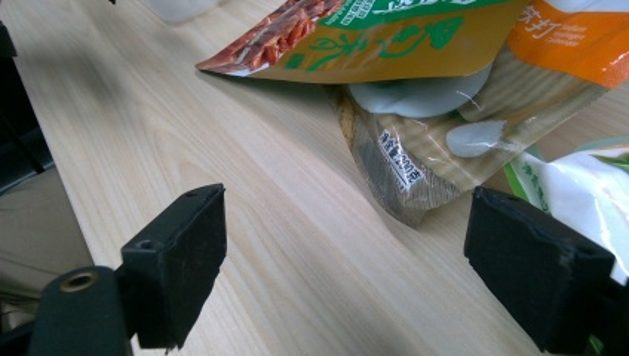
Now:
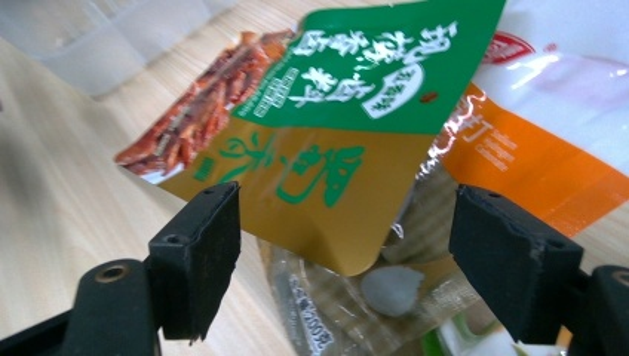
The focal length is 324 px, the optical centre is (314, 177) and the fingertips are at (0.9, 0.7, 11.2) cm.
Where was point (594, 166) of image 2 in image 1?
out of view
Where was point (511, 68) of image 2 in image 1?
out of view
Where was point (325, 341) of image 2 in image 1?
[415, 177]
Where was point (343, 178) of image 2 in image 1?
[445, 34]
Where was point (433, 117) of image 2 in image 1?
out of view
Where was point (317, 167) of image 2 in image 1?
[418, 34]
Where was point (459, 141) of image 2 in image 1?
[529, 39]
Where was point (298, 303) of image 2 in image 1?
[388, 153]
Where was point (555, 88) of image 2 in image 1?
out of view
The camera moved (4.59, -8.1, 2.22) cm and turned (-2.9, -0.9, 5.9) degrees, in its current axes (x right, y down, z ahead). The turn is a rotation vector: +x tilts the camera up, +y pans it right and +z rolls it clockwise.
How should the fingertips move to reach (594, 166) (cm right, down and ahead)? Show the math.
Match in image 1: out of view, so can't triangulate
Estimated depth ~ 10.3 cm
Right of the camera = (x - centre x) * depth / focal length = (594 - 314) * 10.3 / 324 = 8.9 cm
Down from the camera = (y - centre y) * depth / focal length = (166 - 177) * 10.3 / 324 = -0.3 cm
Offset = (right, down, depth) - fingertips = (8.9, -0.3, 10.3) - (0.9, 0.7, 11.2) = (8.0, -1.0, -0.9) cm
If I closed now, would that point be between the fingertips? no
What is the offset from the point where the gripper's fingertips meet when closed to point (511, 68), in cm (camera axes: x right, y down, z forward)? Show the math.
Match in image 1: out of view, so can't triangulate
Estimated depth ~ 15.2 cm
Right of the camera = (x - centre x) * depth / focal length = (511 - 314) * 15.2 / 324 = 9.2 cm
Down from the camera = (y - centre y) * depth / focal length = (68 - 177) * 15.2 / 324 = -5.1 cm
Offset = (right, down, depth) - fingertips = (9.2, -5.1, 15.2) - (0.9, 0.7, 11.2) = (8.3, -5.8, 4.0) cm
If I closed now, would that point be between the fingertips? no
